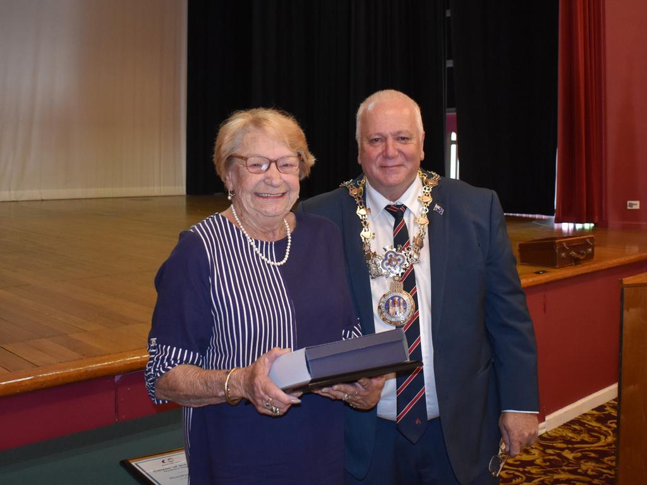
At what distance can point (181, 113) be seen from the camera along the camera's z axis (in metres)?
13.4

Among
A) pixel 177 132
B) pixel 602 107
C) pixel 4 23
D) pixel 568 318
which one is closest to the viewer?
pixel 568 318

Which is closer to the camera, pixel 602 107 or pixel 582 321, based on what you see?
pixel 582 321

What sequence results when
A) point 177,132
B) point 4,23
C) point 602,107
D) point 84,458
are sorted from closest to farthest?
point 84,458
point 602,107
point 4,23
point 177,132

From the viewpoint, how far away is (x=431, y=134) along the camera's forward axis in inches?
378

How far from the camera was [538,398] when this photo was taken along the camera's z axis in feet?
6.47

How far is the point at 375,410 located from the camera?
6.16 ft

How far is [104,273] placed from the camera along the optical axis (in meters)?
4.51

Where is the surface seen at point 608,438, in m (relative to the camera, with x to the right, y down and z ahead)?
(1.44, 0.99, 3.69)

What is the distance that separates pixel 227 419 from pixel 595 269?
10.3 ft

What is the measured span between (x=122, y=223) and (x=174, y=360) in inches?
275

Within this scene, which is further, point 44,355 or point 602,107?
point 602,107

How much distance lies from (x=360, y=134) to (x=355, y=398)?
0.81m

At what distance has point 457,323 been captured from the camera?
1921mm

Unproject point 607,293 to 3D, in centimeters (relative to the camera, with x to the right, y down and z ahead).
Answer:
(164, 30, 423)

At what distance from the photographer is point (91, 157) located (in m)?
12.3

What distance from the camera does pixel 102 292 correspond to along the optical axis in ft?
12.7

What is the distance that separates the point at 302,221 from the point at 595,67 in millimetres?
6471

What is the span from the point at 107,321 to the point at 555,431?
2338 mm

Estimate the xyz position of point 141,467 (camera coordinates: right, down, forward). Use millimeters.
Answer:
(-536, 663, 2152)

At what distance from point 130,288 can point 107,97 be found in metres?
9.02

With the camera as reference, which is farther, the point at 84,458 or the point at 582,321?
the point at 582,321

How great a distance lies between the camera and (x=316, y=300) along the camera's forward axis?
4.96ft
